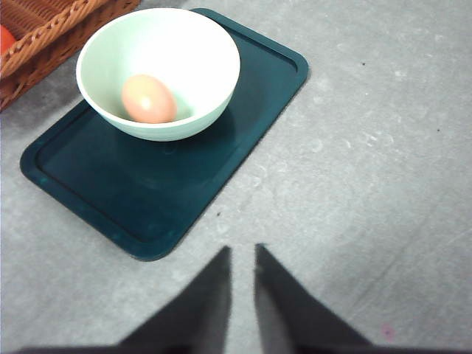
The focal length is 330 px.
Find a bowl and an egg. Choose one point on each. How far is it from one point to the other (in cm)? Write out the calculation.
Bowl: at (175, 46), depth: about 32.4 cm
Egg: at (148, 101), depth: about 27.8 cm
Gap across the image: about 6.5 cm
Depth gap = 32.4 - 27.8 = 4.6 cm
Total distance = sqrt(gap across the image^2 + depth gap^2) = sqrt(6.5^2 + 4.6^2) = 8.0 cm
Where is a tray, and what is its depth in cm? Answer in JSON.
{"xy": [141, 191], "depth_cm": 29.1}
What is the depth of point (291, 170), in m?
0.310
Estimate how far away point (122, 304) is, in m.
0.252
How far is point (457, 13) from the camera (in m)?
0.422
